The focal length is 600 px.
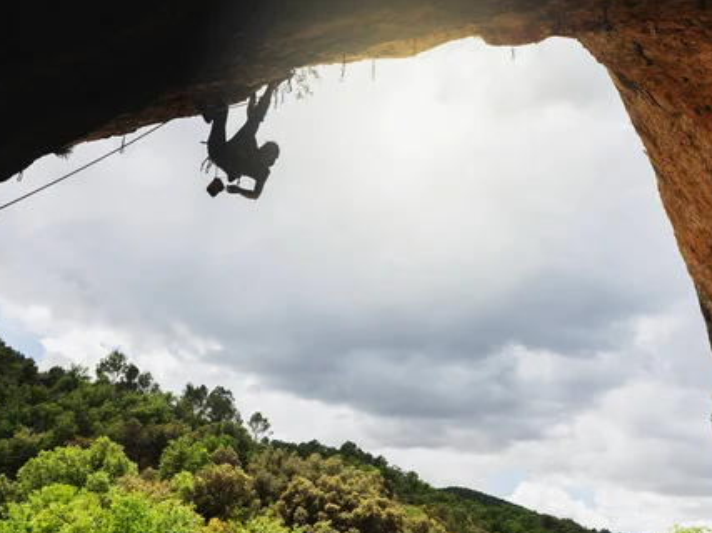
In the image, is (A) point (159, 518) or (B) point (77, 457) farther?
(B) point (77, 457)

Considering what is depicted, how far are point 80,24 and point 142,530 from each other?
748 inches

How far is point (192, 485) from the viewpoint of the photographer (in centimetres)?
5115

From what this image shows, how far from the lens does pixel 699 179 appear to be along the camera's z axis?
546 inches

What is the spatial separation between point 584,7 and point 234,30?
358cm

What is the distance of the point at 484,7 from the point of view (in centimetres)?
604

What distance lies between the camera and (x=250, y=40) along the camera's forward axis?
5.64m

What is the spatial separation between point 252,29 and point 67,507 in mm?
22501

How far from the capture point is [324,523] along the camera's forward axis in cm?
5249

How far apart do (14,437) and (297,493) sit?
36.1 metres

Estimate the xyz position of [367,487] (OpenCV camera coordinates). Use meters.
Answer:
(1.24, 22.96, 61.48)

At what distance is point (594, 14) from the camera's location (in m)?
6.41

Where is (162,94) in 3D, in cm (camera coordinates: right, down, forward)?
(-184, -164, 586)

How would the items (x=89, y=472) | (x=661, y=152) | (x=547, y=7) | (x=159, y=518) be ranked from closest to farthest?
1. (x=547, y=7)
2. (x=661, y=152)
3. (x=159, y=518)
4. (x=89, y=472)

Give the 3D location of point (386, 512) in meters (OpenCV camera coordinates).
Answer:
(2.88, 23.47, 56.31)

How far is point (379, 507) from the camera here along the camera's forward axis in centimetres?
5717

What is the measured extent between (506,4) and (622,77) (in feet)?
23.0

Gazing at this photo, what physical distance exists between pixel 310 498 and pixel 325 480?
10.0 feet

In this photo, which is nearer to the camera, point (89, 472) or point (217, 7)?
point (217, 7)

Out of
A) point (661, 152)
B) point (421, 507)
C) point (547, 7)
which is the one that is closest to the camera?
point (547, 7)

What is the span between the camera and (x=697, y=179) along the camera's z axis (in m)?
13.9

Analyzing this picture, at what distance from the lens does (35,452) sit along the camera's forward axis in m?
68.3

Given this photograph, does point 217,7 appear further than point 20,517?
No
